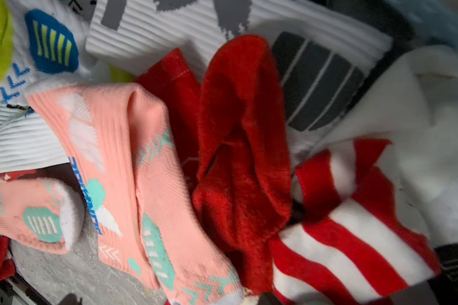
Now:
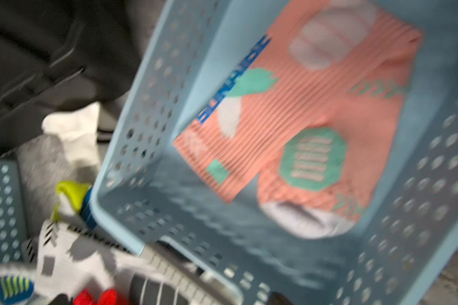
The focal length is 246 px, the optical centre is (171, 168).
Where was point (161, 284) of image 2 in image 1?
[332, 52]
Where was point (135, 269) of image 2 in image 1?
[288, 22]
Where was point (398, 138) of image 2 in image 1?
out of view
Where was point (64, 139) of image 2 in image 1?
out of view
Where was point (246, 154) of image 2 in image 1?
out of view
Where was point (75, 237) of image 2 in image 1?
out of view
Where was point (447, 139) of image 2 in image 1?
out of view
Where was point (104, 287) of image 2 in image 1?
[208, 57]
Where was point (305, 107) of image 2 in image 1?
out of view
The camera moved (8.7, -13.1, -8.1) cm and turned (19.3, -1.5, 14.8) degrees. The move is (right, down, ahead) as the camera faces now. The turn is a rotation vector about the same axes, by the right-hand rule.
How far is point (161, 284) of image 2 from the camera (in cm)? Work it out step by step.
In image 1: (332, 52)
Lens distortion: small, but non-square pixels can throw off triangulation
Depth by eye ≈ 22.5 cm
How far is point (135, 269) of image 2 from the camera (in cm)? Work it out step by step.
In image 1: (288, 22)
Lens distortion: small, but non-square pixels can throw off triangulation
Depth by eye ≈ 23.4 cm
